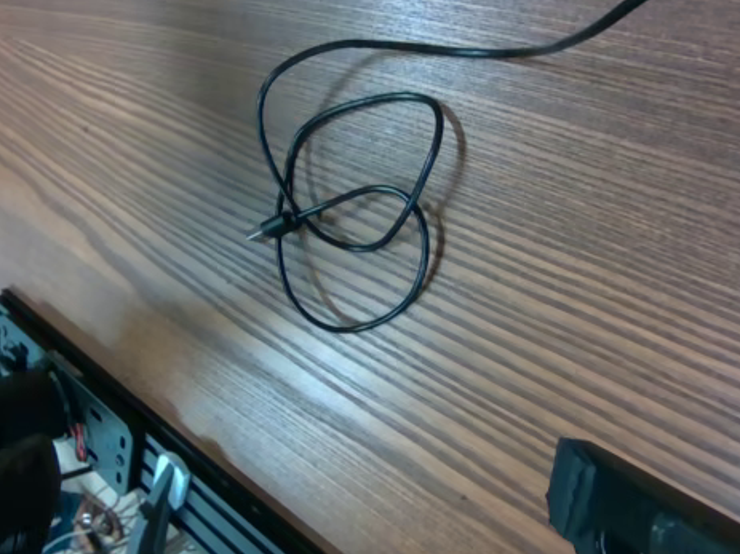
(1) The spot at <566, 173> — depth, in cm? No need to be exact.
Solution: 21
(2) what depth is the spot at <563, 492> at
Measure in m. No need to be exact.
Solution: 0.10
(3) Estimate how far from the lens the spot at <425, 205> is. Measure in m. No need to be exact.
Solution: 0.24
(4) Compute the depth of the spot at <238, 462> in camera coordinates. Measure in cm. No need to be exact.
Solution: 34
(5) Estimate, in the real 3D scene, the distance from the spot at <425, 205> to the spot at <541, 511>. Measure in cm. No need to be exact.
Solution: 15
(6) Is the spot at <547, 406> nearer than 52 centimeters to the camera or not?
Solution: yes
